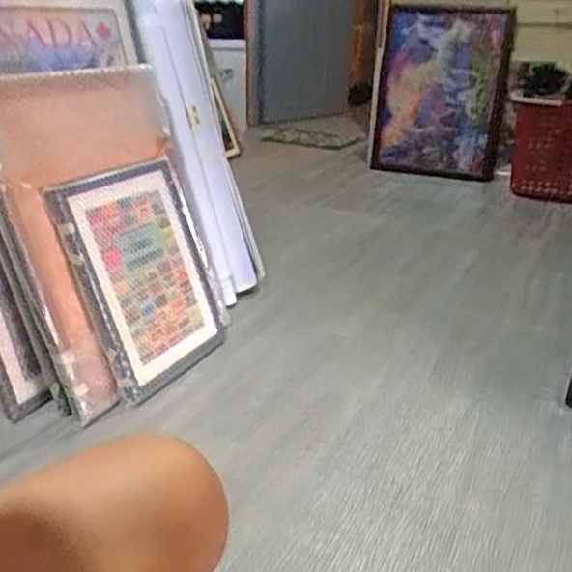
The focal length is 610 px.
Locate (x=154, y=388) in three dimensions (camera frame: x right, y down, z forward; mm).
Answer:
(-265, 207, 1221)

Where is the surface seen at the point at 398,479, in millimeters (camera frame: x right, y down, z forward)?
(191, 328, 1029)

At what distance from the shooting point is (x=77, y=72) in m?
1.25

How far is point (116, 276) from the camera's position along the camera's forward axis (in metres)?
1.20

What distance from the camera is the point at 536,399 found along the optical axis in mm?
1269

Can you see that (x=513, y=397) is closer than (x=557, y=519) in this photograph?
No

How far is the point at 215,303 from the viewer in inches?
58.22

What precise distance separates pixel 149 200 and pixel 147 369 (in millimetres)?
365

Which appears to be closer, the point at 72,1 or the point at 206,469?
the point at 206,469

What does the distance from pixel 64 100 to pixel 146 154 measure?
220 millimetres

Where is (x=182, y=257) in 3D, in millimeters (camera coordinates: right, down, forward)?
(-235, -64, 1374)

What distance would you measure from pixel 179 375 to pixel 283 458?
335 millimetres

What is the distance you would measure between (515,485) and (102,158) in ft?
3.23

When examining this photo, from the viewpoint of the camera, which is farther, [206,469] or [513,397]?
[513,397]

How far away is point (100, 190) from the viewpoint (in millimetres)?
1211

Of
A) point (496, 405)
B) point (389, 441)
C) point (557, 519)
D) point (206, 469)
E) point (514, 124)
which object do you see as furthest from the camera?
point (514, 124)

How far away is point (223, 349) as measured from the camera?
145.3cm

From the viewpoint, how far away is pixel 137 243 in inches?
50.14

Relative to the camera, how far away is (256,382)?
4.399ft

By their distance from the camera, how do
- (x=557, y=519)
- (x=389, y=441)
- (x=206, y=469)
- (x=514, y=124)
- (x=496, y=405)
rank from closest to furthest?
(x=206, y=469), (x=557, y=519), (x=389, y=441), (x=496, y=405), (x=514, y=124)

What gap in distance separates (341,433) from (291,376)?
251 mm

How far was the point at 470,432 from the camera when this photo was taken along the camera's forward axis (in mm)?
1151

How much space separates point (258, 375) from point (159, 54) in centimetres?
82.5
